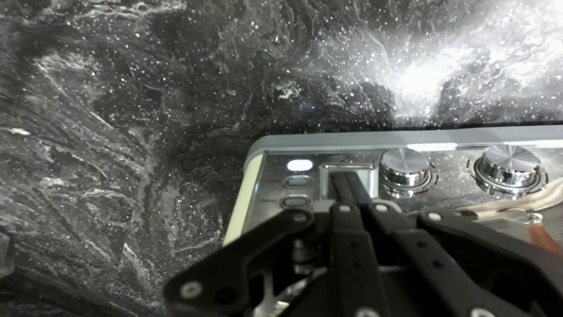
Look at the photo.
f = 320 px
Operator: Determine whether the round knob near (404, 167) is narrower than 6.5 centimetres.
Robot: yes
